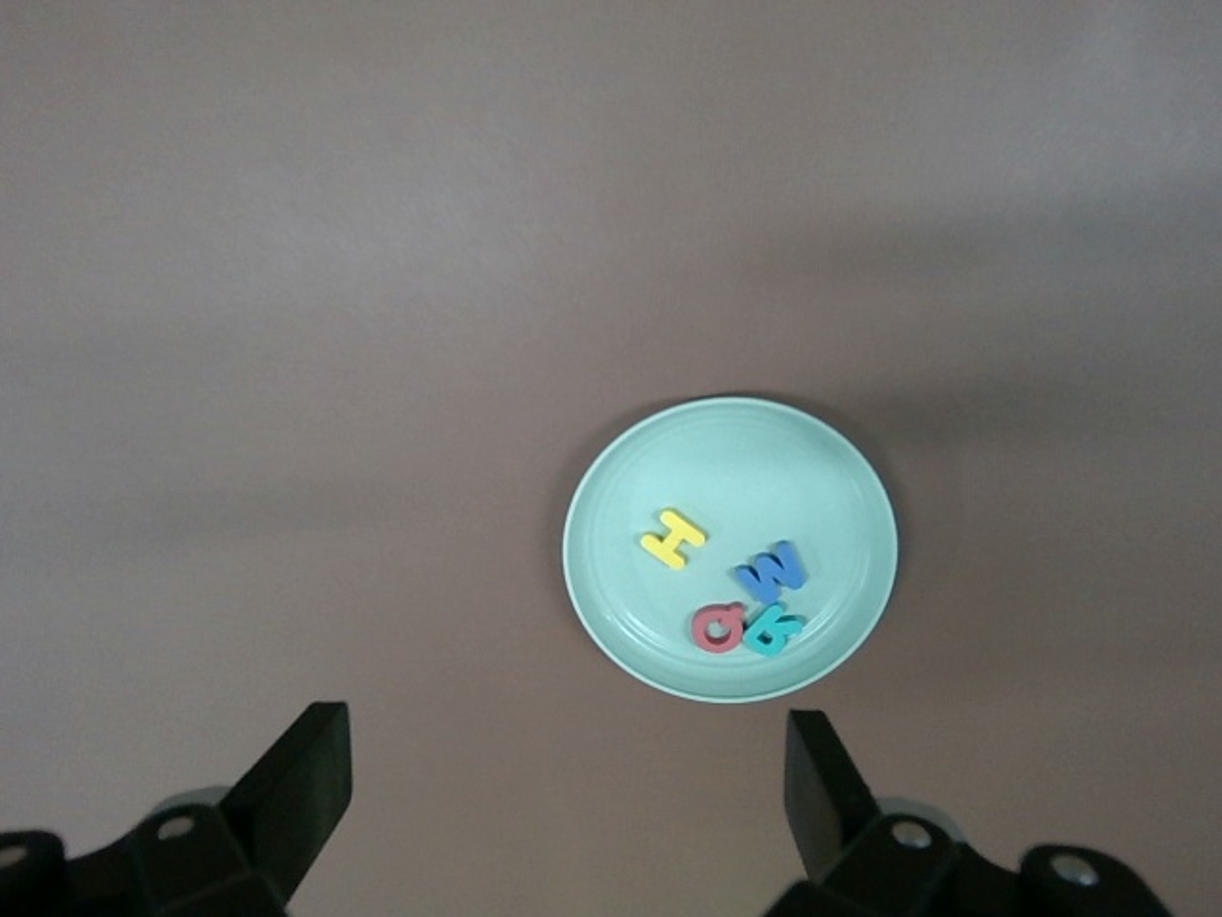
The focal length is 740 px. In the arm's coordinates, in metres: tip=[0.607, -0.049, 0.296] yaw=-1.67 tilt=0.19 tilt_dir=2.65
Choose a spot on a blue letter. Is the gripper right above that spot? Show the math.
Blue letter: pixel (770, 566)
Spot straight below the gripper: (633, 443)
Error right in the image ≈ 0.084 m
Error up in the image ≈ -0.081 m
Image right, in the arm's axes = (cos(yaw), sin(yaw)) = (cos(-1.67), sin(-1.67)) = (-0.099, -0.995)
Image up, in the arm's axes = (-sin(yaw), cos(yaw)) = (0.995, -0.099)
Move = error right × image right + error up × image up = 0.084 × (-0.099, -0.995) + (-0.081) × (0.995, -0.099) = (-0.089, -0.076) m
Target = tip + move = (0.607, -0.049) + (-0.089, -0.076) = (0.518, -0.125) m
Length of the move = √((-0.089)² + (-0.076)²) = 0.117 m
Lined up (within 0.02 m)? 0.117 ≥ 0.02, so no
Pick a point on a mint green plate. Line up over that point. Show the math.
Mint green plate: pixel (747, 453)
Spot straight below the gripper: (633, 443)
Error right in the image ≈ 0.069 m
Error up in the image ≈ -0.009 m
Image right, in the arm's axes = (cos(yaw), sin(yaw)) = (cos(-1.67), sin(-1.67)) = (-0.099, -0.995)
Image up, in the arm's axes = (-sin(yaw), cos(yaw)) = (0.995, -0.099)
Move = error right × image right + error up × image up = 0.069 × (-0.099, -0.995) + (-0.009) × (0.995, -0.099) = (-0.016, -0.068) m
Target = tip + move = (0.607, -0.049) + (-0.016, -0.068) = (0.591, -0.117) m
Length of the move = √((-0.016)² + (-0.068)²) = 0.070 m
Lined up already (within 0.02 m)? 0.070 ≥ 0.02, so no
